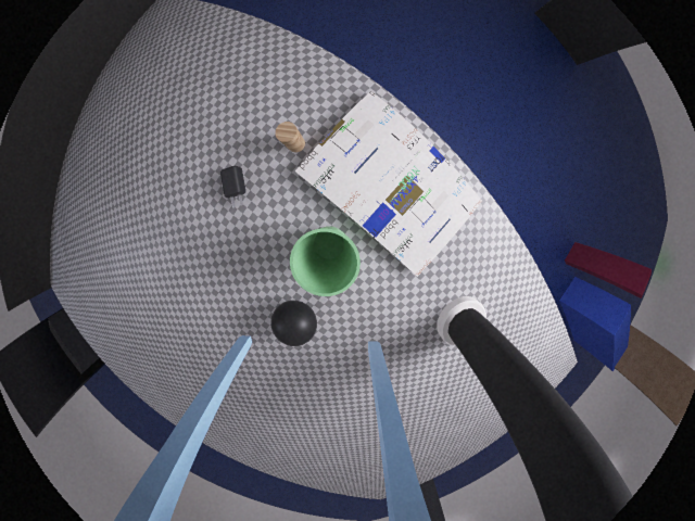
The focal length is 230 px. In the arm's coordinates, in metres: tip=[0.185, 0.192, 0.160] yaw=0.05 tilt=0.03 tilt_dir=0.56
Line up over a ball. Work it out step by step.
Ball: at (293, 322)
Where the gripper would land: (329, 240)
Error right in the picture ~ -0.045 m
Error up in the picture ~ -0.097 m
Picture right, in the arm's axes = (cos(yaw), sin(yaw)) = (cos(0.05), sin(0.05)) = (0.999, 0.050)
Picture up, in the arm's axes = (-sin(yaw), cos(yaw)) = (-0.050, 0.999)
Move = error right * picture right + error up * picture up = -0.045 * (0.999, 0.050) + (-0.097) * (-0.050, 0.999) = (-0.040, -0.099) m
New position = tip + move = (0.185, 0.192) + (-0.040, -0.099) = (0.145, 0.093) m
Length of the move = sqrt((-0.040)**2 + (-0.099)**2) = 0.107 m
Lined up before the move (within 0.02 m)? 0.107 >= 0.02, so no
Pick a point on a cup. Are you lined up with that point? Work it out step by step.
Cup: at (325, 262)
Where the gripper would land: (329, 240)
Error right in the picture ~ -0.005 m
Error up in the picture ~ -0.028 m
Picture right, in the arm's axes = (cos(yaw), sin(yaw)) = (cos(0.05), sin(0.05)) = (0.999, 0.050)
Picture up, in the arm's axes = (-sin(yaw), cos(yaw)) = (-0.050, 0.999)
Move = error right * picture right + error up * picture up = -0.005 * (0.999, 0.050) + (-0.028) * (-0.050, 0.999) = (-0.004, -0.028) m
New position = tip + move = (0.185, 0.192) + (-0.004, -0.028) = (0.181, 0.164) m
Length of the move = sqrt((-0.004)**2 + (-0.028)**2) = 0.028 m
Lined up (within 0.02 m)? 0.028 >= 0.02, so no
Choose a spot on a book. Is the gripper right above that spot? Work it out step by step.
Book: at (391, 182)
Where the gripper would land: (329, 240)
Error right in the picture ~ 0.079 m
Error up in the picture ~ 0.079 m
Picture right, in the arm's axes = (cos(yaw), sin(yaw)) = (cos(0.05), sin(0.05)) = (0.999, 0.050)
Picture up, in the arm's axes = (-sin(yaw), cos(yaw)) = (-0.050, 0.999)
Move = error right * picture right + error up * picture up = 0.079 * (0.999, 0.050) + 0.079 * (-0.050, 0.999) = (0.075, 0.083) m
New position = tip + move = (0.185, 0.192) + (0.075, 0.083) = (0.260, 0.275) m
Length of the move = sqrt(0.075**2 + 0.083**2) = 0.112 m
Lined up (within 0.02 m)? 0.112 >= 0.02, so no
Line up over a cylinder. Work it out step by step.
Cylinder: at (290, 136)
Where the gripper would land: (329, 240)
Error right in the picture ~ -0.042 m
Error up in the picture ~ 0.127 m
Picture right, in the arm's axes = (cos(yaw), sin(yaw)) = (cos(0.05), sin(0.05)) = (0.999, 0.050)
Picture up, in the arm's axes = (-sin(yaw), cos(yaw)) = (-0.050, 0.999)
Move = error right * picture right + error up * picture up = -0.042 * (0.999, 0.050) + 0.127 * (-0.050, 0.999) = (-0.048, 0.125) m
New position = tip + move = (0.185, 0.192) + (-0.048, 0.125) = (0.137, 0.317) m
Length of the move = sqrt((-0.048)**2 + 0.125**2) = 0.134 m
Lined up before the move (within 0.02 m)? 0.134 >= 0.02, so no
